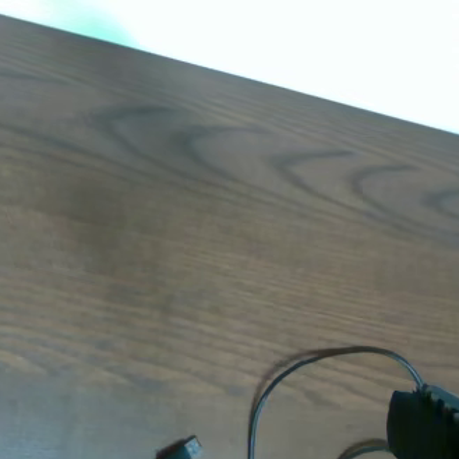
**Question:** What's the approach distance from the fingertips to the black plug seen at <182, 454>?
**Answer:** Something like 0.202 m.

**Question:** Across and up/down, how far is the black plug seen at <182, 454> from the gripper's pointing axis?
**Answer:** The gripper should go 0.004 m left and 0.256 m down.

